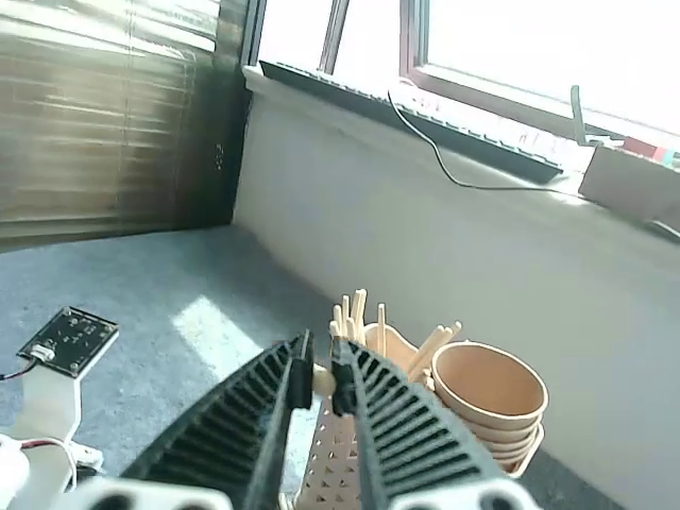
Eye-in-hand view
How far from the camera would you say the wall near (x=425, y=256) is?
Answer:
619 millimeters
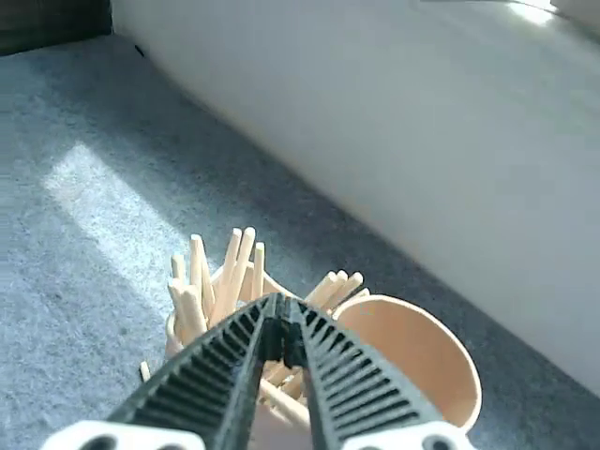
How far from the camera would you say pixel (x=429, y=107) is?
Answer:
399 millimeters
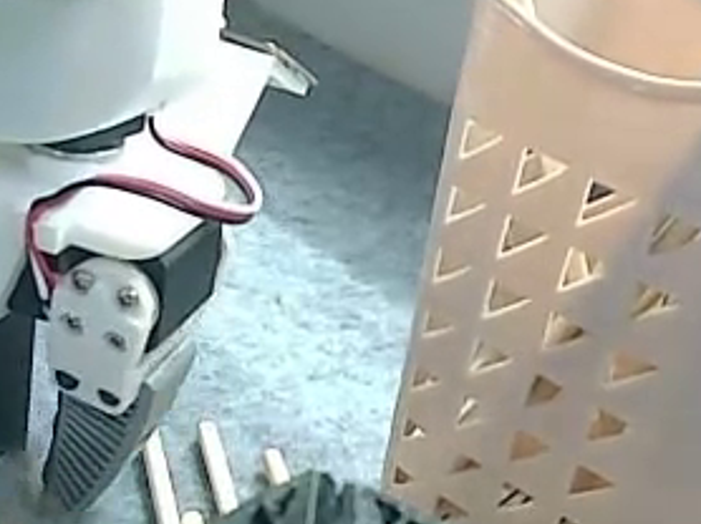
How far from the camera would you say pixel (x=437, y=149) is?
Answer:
559 millimeters
